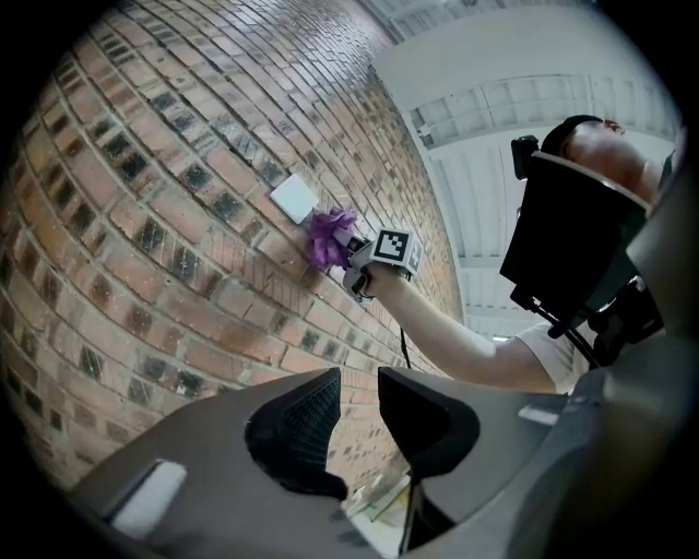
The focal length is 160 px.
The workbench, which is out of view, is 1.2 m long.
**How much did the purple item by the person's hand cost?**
Can't tell from the photo.

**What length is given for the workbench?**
1.2 m

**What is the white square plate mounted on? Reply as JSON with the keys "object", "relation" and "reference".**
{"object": "white square plate", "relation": "on", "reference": "brick wall"}

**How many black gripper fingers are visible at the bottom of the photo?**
There are two black gripper fingers.

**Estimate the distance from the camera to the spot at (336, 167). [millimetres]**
426 millimeters

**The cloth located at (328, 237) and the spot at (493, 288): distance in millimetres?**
2805 millimeters

